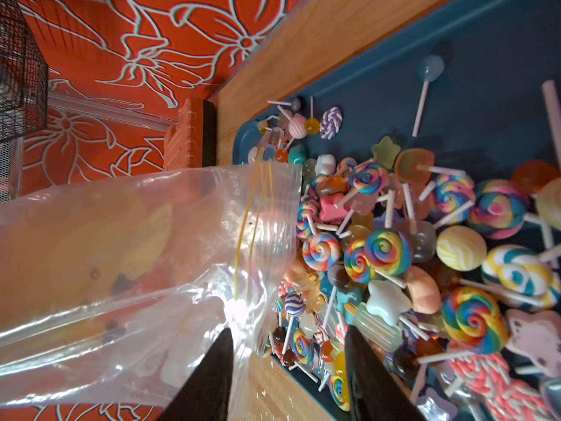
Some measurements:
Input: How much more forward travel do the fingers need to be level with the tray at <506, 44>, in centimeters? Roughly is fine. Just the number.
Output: 8
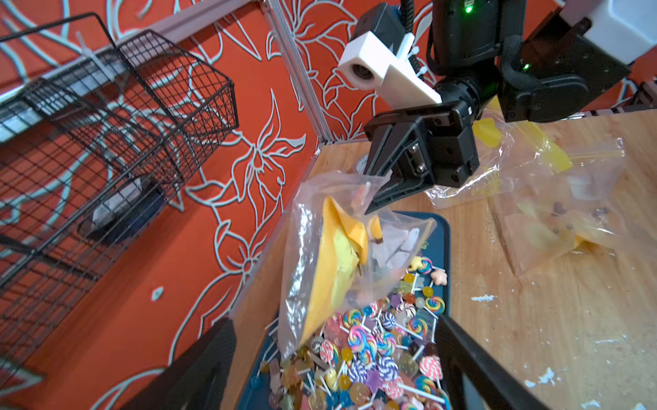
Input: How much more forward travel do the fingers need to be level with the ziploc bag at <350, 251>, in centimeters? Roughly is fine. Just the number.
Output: 8
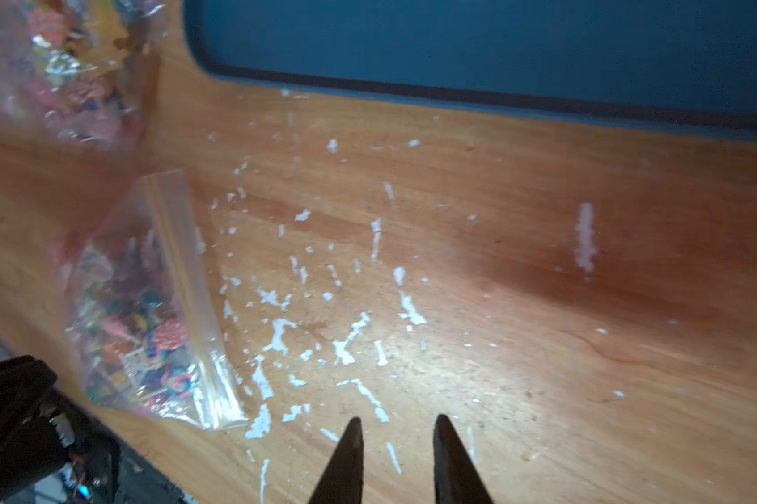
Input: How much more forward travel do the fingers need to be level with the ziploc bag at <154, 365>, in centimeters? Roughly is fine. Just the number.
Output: 12
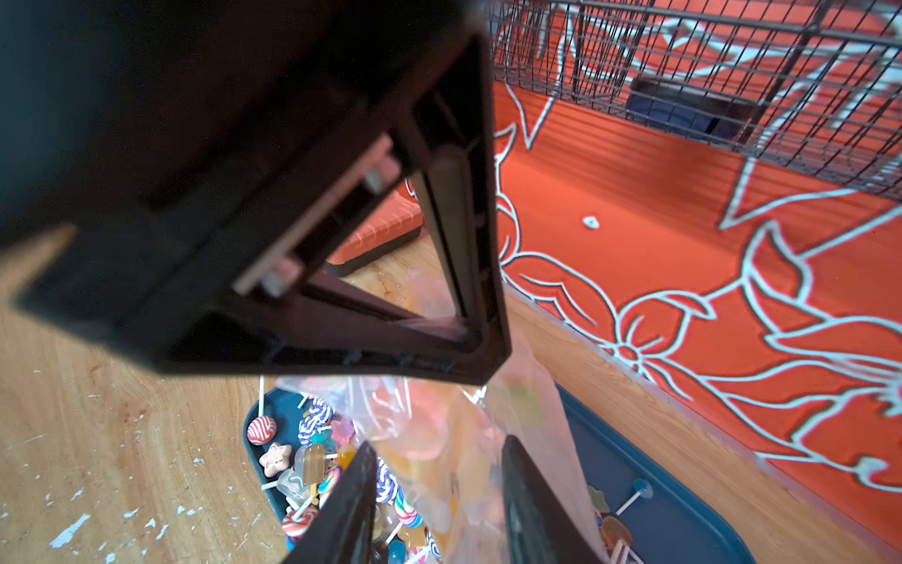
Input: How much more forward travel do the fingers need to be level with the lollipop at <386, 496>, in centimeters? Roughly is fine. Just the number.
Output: 8
